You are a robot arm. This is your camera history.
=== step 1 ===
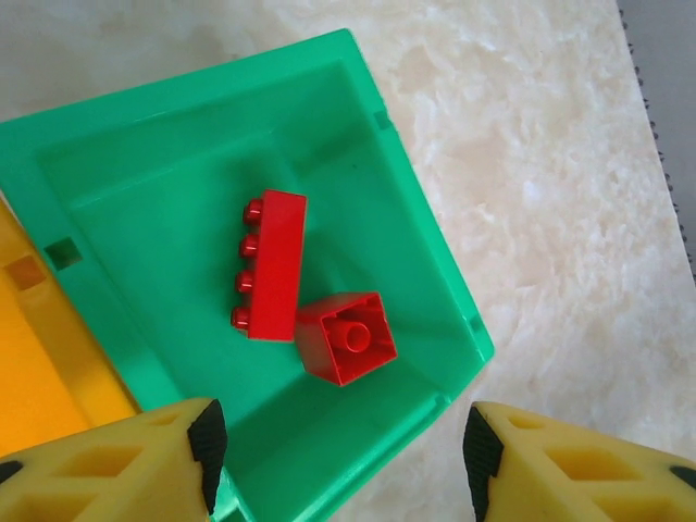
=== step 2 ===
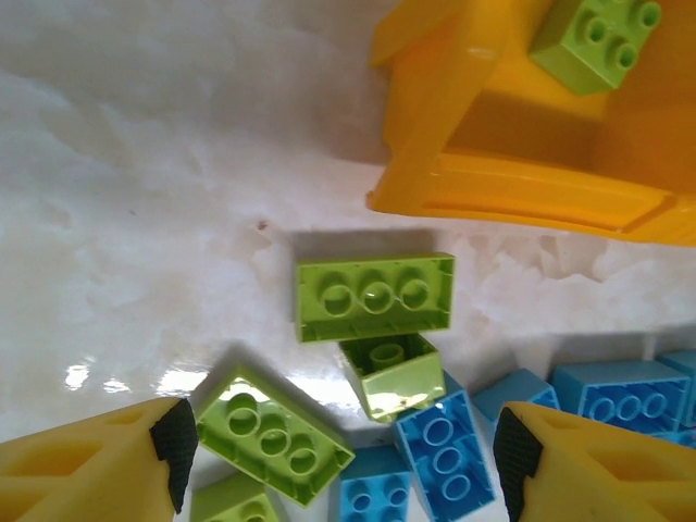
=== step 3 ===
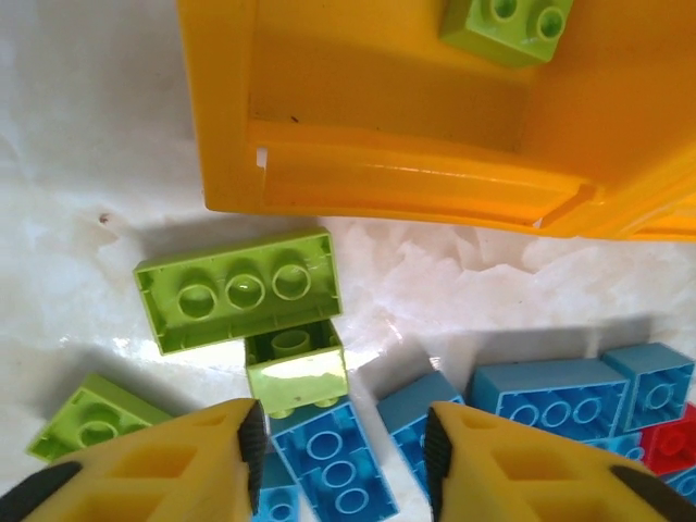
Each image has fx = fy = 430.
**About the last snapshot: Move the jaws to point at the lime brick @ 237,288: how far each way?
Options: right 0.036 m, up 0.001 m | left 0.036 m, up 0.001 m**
left 0.036 m, up 0.001 m

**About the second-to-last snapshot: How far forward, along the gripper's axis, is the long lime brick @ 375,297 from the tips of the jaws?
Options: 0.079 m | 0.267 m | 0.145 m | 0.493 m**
0.079 m

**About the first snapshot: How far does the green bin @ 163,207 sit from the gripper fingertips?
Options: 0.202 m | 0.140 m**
0.140 m

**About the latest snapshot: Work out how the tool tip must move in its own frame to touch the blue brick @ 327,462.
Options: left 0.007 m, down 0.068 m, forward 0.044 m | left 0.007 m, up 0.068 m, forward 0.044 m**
left 0.007 m, down 0.068 m, forward 0.044 m

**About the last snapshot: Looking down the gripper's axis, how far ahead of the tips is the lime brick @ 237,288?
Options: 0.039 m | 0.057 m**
0.057 m

